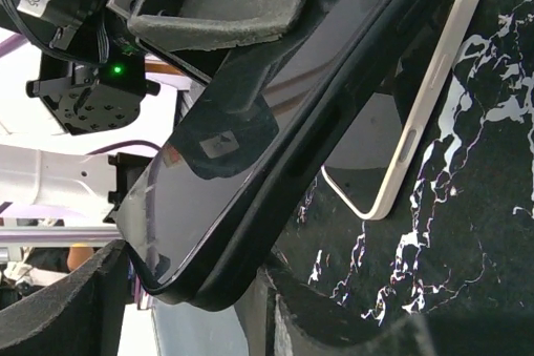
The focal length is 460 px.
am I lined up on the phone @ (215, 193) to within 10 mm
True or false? false
